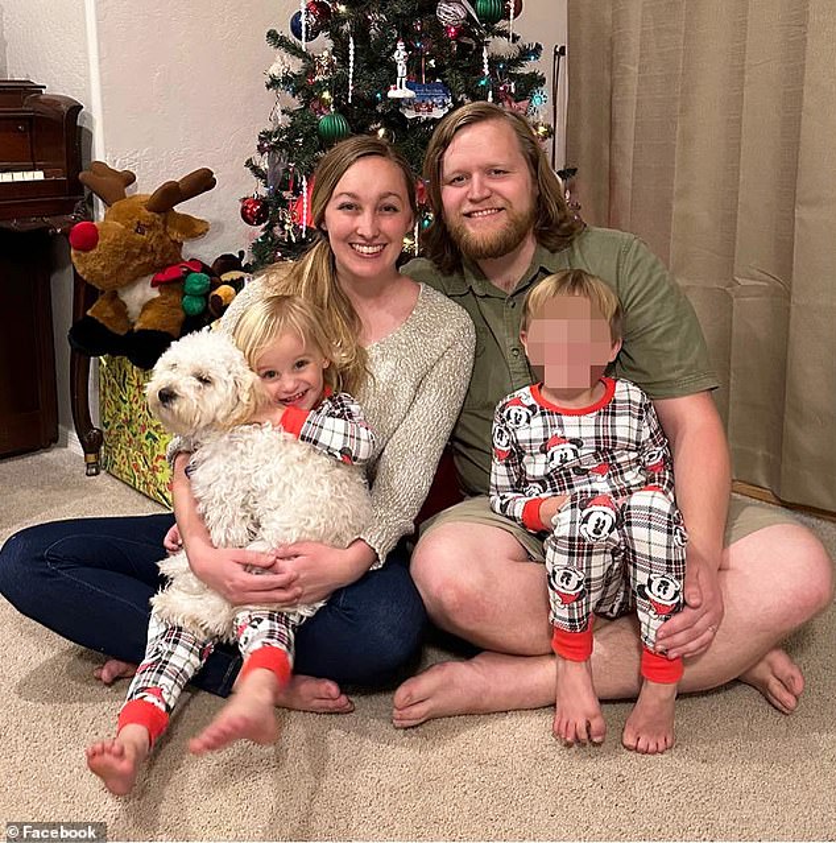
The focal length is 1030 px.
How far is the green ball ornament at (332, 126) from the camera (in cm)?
242.0
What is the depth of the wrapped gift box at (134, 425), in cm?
275.0
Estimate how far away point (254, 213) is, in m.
2.65
